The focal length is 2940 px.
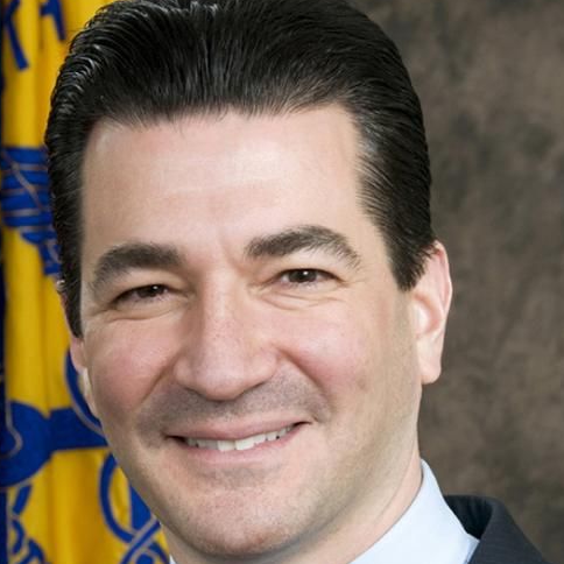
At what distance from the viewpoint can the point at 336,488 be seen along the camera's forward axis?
358 cm

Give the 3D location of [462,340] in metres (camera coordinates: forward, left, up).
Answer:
(6.82, -0.42, -0.14)

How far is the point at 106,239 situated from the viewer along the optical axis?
3638 mm

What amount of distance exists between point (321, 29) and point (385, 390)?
0.46 m

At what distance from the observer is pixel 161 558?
595 cm

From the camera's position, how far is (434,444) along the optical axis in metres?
6.99

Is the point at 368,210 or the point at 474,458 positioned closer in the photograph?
the point at 368,210

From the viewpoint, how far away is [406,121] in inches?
149

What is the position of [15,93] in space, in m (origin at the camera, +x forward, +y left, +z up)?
(5.94, 0.54, 0.38)

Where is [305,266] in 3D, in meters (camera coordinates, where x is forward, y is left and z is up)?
(3.50, -0.03, 0.02)

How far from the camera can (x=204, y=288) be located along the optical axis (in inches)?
135

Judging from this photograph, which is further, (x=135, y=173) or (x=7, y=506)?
(x=7, y=506)

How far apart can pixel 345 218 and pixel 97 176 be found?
34cm

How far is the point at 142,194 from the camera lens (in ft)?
11.6

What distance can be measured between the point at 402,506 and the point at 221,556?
321 mm

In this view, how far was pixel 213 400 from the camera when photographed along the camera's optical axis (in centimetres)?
348

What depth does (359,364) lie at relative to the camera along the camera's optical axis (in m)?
3.54

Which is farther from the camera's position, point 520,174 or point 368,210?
point 520,174

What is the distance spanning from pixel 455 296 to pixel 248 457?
330cm

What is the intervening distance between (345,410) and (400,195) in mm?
369

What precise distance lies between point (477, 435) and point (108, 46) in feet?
10.8
